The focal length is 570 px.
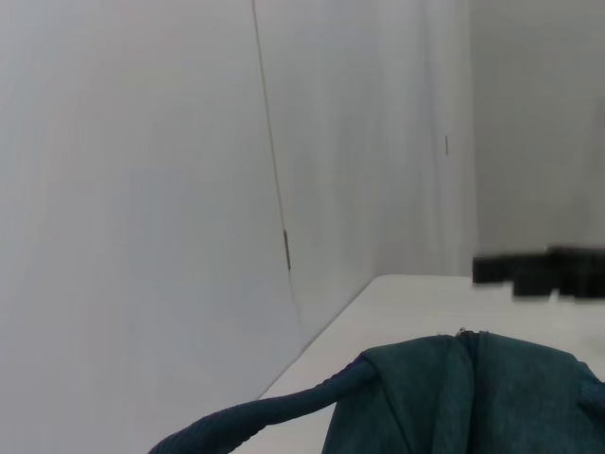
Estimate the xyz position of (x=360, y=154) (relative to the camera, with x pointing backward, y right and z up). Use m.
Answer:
(-0.798, 0.089, 0.105)

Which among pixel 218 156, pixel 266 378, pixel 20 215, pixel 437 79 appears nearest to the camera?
pixel 20 215

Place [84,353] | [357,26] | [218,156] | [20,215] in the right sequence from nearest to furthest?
[20,215] → [84,353] → [218,156] → [357,26]

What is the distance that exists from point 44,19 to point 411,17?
0.79m

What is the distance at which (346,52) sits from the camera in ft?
2.44

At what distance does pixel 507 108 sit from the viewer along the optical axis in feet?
5.06

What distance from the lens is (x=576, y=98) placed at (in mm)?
1460

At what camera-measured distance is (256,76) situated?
0.55m

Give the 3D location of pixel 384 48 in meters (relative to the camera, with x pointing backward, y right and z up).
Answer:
(-0.879, 0.134, 0.276)

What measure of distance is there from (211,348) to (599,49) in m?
1.33

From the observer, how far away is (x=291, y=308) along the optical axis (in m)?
0.62

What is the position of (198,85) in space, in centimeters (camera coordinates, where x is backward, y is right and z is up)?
(-47.1, -8.0, 11.8)

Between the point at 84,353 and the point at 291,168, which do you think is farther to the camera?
the point at 291,168

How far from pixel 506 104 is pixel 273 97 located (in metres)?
1.14

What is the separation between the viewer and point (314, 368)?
0.62 meters

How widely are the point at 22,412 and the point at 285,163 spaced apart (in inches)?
14.05

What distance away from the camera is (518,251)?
1636 mm

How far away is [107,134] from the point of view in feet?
1.26

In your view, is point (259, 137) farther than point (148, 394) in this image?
Yes

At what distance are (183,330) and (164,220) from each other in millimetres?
91

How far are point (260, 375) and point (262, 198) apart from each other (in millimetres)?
176

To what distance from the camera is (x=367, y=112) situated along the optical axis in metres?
0.82

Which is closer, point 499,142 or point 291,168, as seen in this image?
point 291,168
